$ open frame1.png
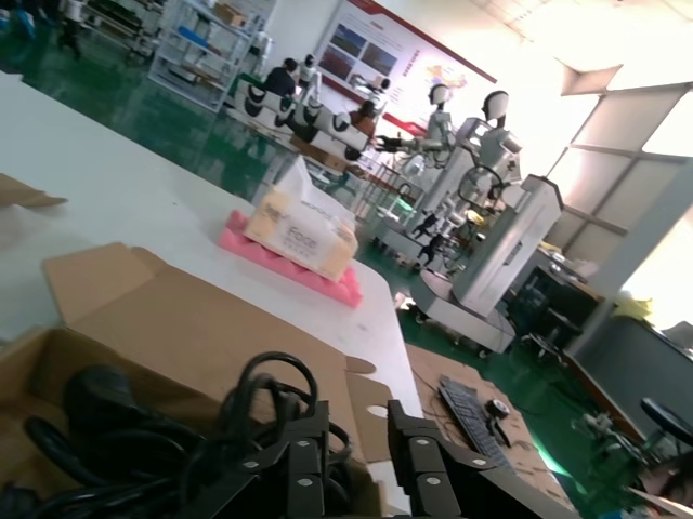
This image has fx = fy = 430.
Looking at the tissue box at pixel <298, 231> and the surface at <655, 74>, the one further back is the surface at <655, 74>.
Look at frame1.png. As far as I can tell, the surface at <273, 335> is 46 cm from the camera.
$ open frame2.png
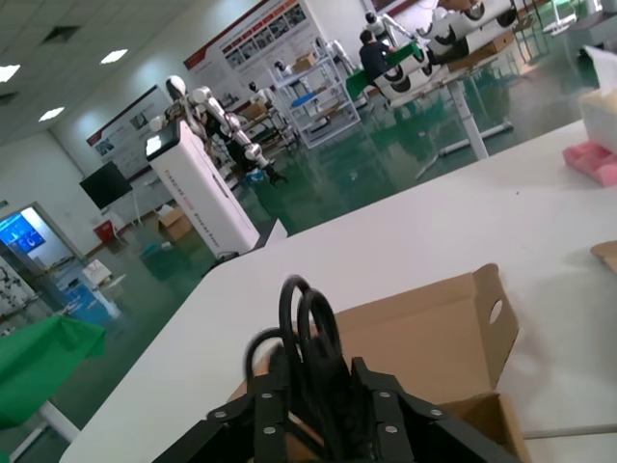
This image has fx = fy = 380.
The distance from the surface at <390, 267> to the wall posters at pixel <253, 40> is 750 cm.
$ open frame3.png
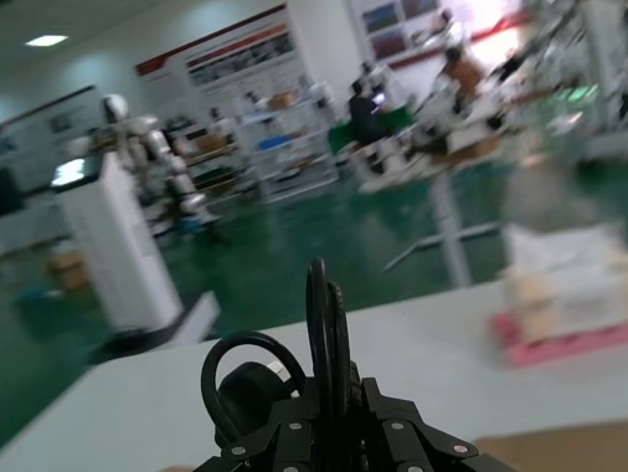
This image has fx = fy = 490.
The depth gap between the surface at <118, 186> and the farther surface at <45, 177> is 496 cm.
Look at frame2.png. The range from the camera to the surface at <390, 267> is 61 cm.
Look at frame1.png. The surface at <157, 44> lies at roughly 631 cm from the camera.
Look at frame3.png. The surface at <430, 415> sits 61 cm from the camera.
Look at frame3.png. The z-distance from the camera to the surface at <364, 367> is 77 cm.
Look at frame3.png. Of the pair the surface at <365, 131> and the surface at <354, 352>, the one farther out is the surface at <365, 131>.
